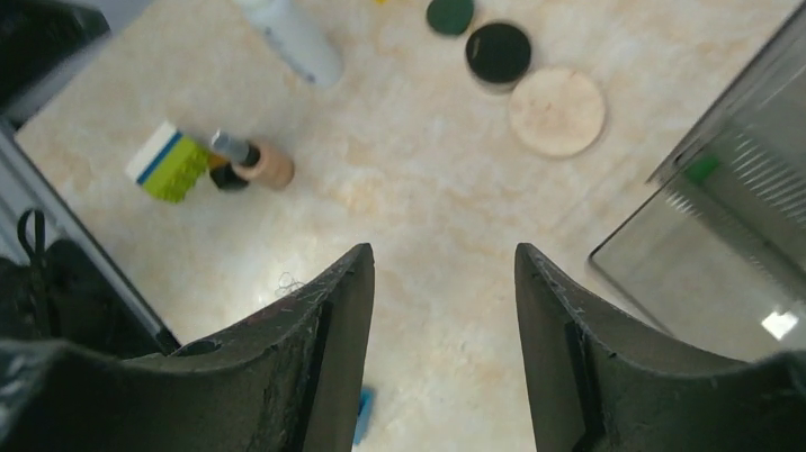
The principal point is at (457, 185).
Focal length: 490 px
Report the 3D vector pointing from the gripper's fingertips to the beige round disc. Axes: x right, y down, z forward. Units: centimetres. (9.4, -9.2, 29.1)
